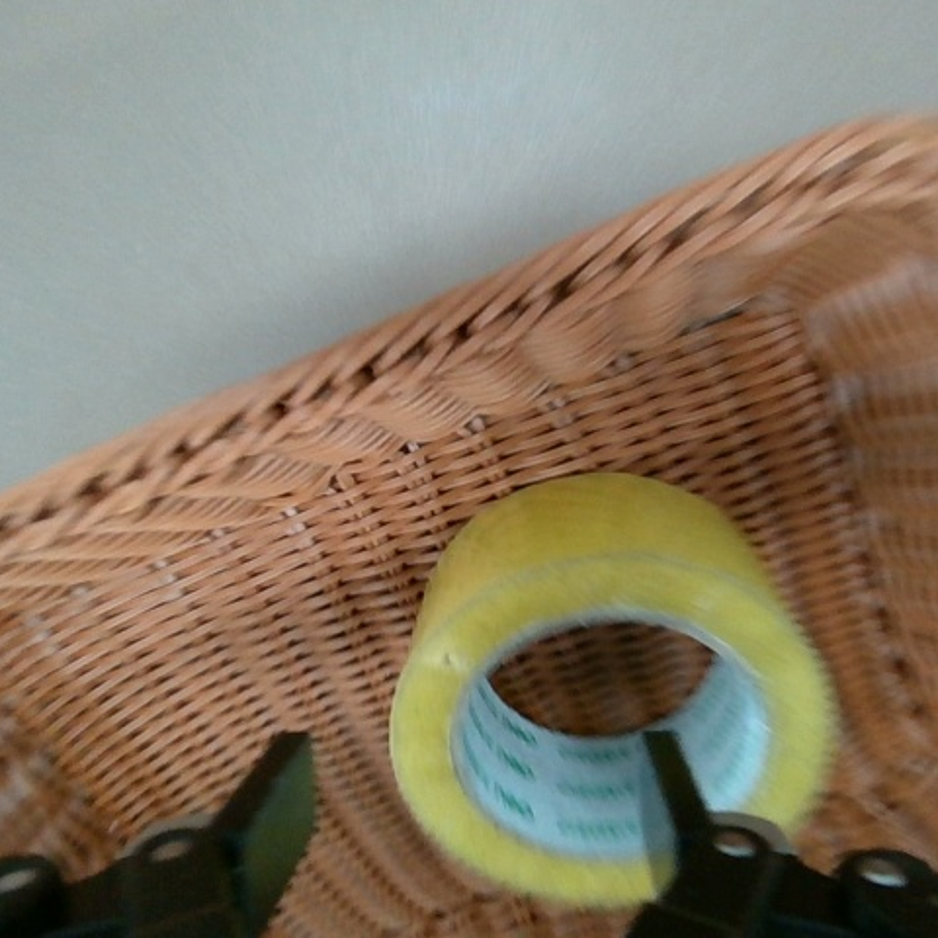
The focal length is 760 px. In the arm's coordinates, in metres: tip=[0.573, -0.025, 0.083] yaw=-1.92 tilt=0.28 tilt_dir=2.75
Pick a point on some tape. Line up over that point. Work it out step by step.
Tape: pixel (528, 802)
Going straight down, the gripper lands at: (481, 707)
Error right in the image ≈ 0.010 m
Error up in the image ≈ -0.043 m
Image right, in the arm's axes = (cos(yaw), sin(yaw)) = (cos(-1.92), sin(-1.92)) = (-0.342, -0.940)
Image up, in the arm's axes = (-sin(yaw), cos(yaw)) = (0.940, -0.342)
Move = error right × image right + error up × image up = 0.010 × (-0.342, -0.940) + (-0.043) × (0.940, -0.342) = (-0.044, 0.005) m
Goal = tip + move = (0.573, -0.025) + (-0.044, 0.005) = (0.529, -0.020) m
Distance to move = √((-0.044)² + 0.005²) = 0.044 m
Lined up before the move (within 0.02 m)? 0.044 ≥ 0.02, so no
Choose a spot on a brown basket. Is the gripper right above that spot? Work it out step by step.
Brown basket: pixel (827, 341)
Going straight down, the gripper lands at: (481, 707)
Error right in the image ≈ 0.093 m
Error up in the image ≈ 0.077 m
Image right, in the arm's axes = (cos(yaw), sin(yaw)) = (cos(-1.92), sin(-1.92)) = (-0.342, -0.940)
Image up, in the arm's axes = (-sin(yaw), cos(yaw)) = (0.940, -0.342)
Move = error right × image right + error up × image up = 0.093 × (-0.342, -0.940) + 0.077 × (0.940, -0.342) = (0.041, -0.114) m
Goal = tip + move = (0.573, -0.025) + (0.041, -0.114) = (0.614, -0.139) m
Distance to move = √(0.041² + (-0.114)²) = 0.121 m
Lined up (within 0.02 m)? 0.121 ≥ 0.02, so no
